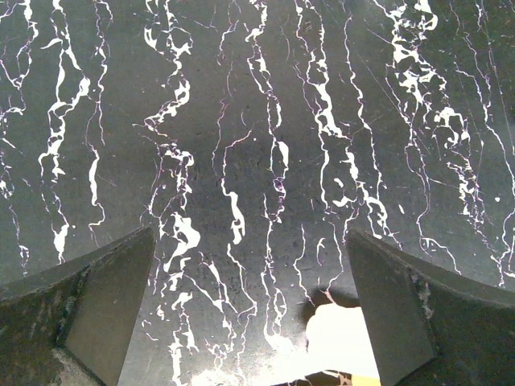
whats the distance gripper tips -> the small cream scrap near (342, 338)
7.8 in from the fingertips.
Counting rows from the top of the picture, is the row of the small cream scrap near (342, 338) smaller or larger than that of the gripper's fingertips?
The row number is larger for the small cream scrap near (342, 338).
